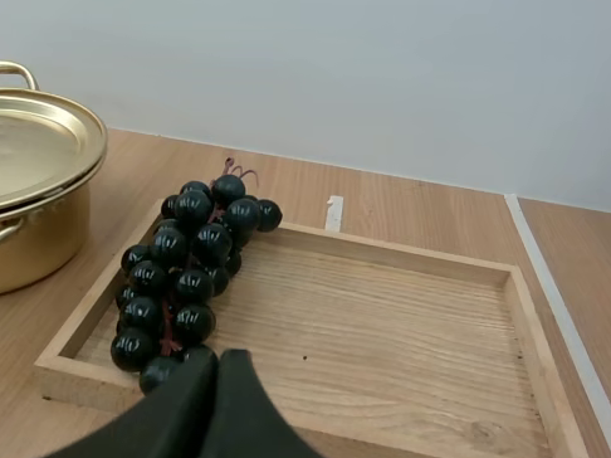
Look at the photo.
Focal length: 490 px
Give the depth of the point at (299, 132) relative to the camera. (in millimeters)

478

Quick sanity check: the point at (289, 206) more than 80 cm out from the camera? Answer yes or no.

No

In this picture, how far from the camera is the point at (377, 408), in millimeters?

252

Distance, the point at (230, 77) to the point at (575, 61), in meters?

0.293

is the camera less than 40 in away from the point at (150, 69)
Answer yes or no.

Yes

